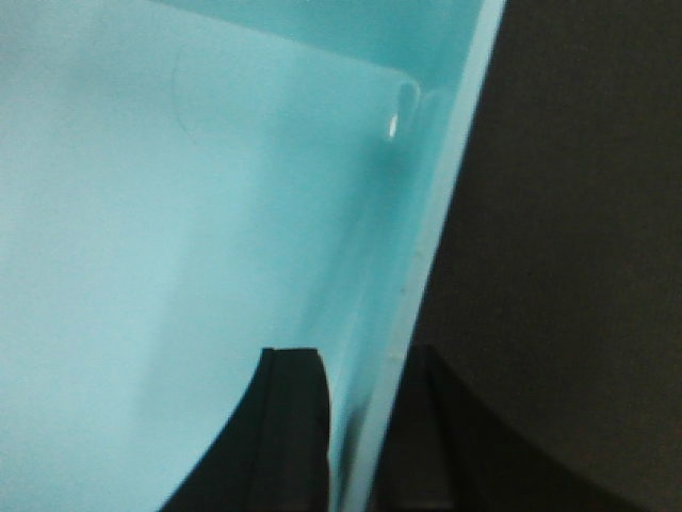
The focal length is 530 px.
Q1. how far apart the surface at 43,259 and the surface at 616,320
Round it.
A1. approximately 23 centimetres

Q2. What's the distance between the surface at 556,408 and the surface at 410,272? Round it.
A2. approximately 13 centimetres

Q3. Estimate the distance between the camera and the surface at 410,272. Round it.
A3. approximately 12 centimetres

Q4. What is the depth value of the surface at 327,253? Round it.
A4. approximately 20 centimetres

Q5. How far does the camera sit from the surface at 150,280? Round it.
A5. approximately 20 centimetres

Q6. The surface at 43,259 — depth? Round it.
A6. approximately 19 centimetres

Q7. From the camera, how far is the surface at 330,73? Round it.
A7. approximately 20 centimetres

